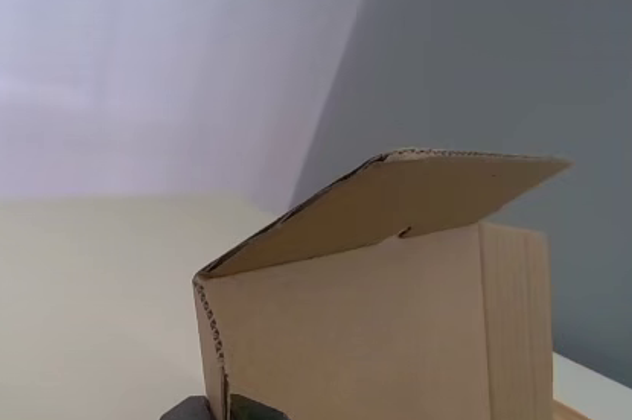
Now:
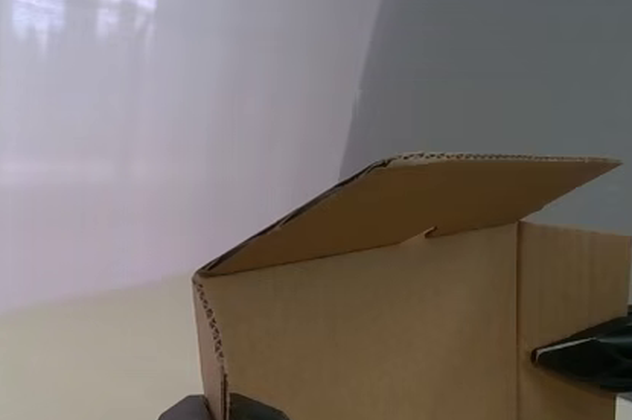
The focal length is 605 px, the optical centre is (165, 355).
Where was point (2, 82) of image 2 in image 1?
out of view
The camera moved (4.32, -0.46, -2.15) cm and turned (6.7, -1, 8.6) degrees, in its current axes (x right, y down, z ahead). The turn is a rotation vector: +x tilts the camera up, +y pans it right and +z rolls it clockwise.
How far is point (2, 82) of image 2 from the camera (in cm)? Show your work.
Match in image 1: out of view, so can't triangulate
Estimated depth ≈ 68.7 cm
